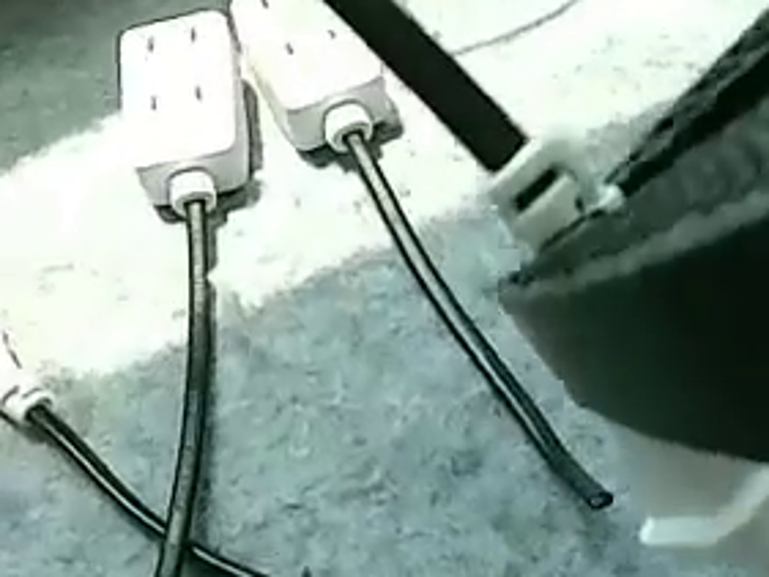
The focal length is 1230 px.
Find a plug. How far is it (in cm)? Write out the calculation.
Position in the image: (181, 88)
Edge pixels: (127, 127), (243, 104)
Size in pixels = sqrt((243 - 127)^2 + (127 - 104)^2) = 118 px
Real size ≈ 3.0 cm
Distance = focal length * real size / size in pixels = 1230 * 3.0 / 118 = 31.3 cm
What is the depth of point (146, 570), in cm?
26.1
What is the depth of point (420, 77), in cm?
10.9
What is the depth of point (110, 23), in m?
0.372
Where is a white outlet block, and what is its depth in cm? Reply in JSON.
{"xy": [307, 66], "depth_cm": 31.6}
